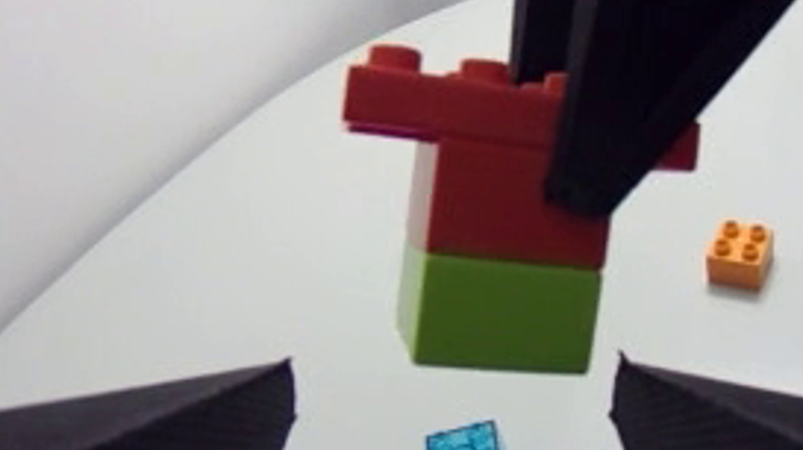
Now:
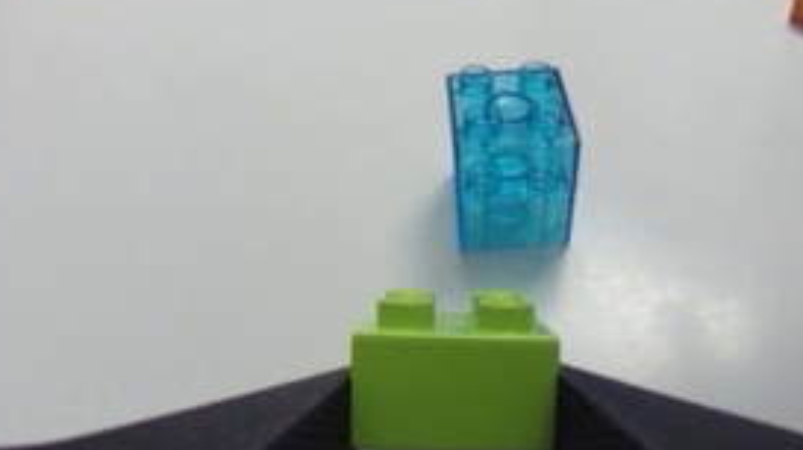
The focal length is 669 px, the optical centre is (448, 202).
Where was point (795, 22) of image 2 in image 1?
[713, 282]
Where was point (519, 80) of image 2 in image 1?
[469, 434]
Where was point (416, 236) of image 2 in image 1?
out of view
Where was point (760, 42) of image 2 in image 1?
[681, 314]
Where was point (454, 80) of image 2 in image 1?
[429, 440]
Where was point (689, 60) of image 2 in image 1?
[621, 349]
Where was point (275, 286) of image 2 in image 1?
out of view
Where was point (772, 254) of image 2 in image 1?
out of view
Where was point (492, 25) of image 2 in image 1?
hidden
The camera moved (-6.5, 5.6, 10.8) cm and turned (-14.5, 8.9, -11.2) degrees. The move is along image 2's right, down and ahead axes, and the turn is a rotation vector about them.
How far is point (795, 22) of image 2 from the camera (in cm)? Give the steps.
Match in image 1: (713, 282)
Lens distortion: too large to triangulate
Depth by eye ≈ 26.1 cm
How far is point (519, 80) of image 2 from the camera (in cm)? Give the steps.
Match in image 1: (469, 434)
Lens distortion: too large to triangulate
Depth by eye ≈ 17.5 cm
